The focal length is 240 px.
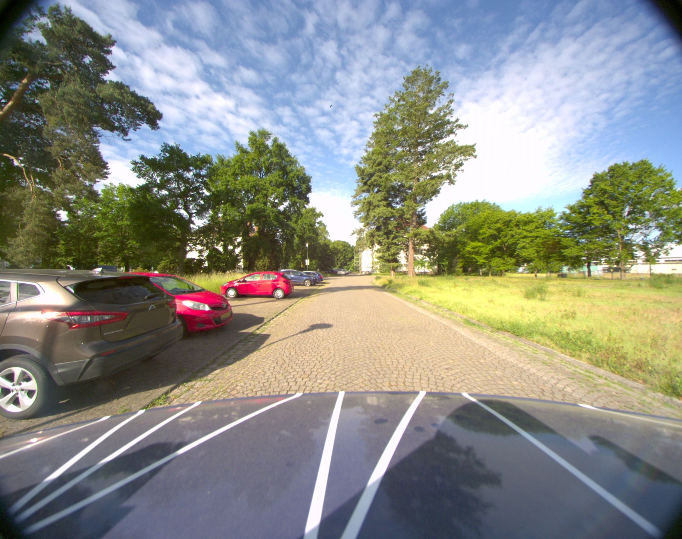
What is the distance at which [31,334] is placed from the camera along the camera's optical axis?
248cm

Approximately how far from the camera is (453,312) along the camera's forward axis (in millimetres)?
8731

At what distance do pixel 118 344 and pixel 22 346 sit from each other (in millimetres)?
722

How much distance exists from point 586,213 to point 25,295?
38.5 meters

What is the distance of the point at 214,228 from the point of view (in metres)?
33.0

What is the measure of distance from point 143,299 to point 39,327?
3.80 ft

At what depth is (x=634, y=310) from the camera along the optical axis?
9.02m

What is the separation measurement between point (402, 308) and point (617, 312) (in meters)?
7.40

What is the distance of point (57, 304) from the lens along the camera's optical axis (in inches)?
105

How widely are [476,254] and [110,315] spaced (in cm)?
4455

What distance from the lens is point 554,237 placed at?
2820 centimetres

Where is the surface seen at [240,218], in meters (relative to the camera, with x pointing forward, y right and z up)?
(44.89, -19.10, 10.04)

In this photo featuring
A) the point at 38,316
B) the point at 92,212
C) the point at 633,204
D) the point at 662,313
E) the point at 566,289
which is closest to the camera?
the point at 38,316

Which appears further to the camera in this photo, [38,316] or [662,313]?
[662,313]

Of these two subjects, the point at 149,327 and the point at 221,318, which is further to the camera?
the point at 221,318

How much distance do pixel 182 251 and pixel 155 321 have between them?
33.9m

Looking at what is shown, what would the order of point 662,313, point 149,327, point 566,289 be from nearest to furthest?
point 149,327 → point 662,313 → point 566,289

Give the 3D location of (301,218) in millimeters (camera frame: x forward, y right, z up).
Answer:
(41957, -7222, 9465)

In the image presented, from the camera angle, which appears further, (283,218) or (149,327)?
(283,218)

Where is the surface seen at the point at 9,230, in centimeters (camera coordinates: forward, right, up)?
(1939, -2693, 340)

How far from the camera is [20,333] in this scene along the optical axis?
2.39m

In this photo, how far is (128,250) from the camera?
42801 millimetres

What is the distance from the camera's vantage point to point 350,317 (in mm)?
8283
